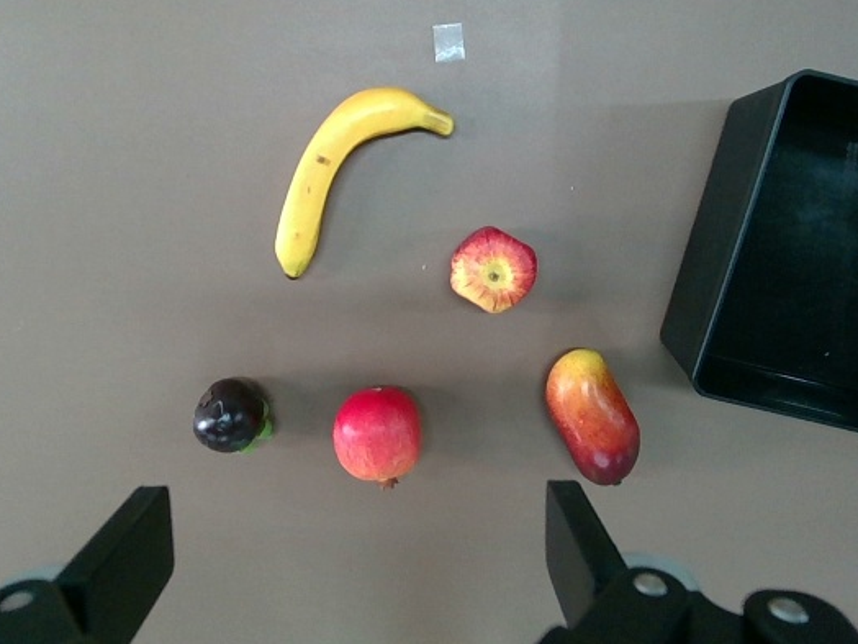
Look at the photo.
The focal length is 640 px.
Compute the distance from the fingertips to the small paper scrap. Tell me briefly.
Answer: roughly 43.8cm
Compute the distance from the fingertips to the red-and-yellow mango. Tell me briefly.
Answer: roughly 40.5cm
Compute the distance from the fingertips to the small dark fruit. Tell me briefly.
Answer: roughly 39.2cm
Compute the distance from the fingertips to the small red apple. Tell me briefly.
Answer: roughly 34.1cm
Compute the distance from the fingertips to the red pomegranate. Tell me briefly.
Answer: roughly 35.6cm
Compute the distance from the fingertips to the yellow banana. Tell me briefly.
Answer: roughly 37.6cm
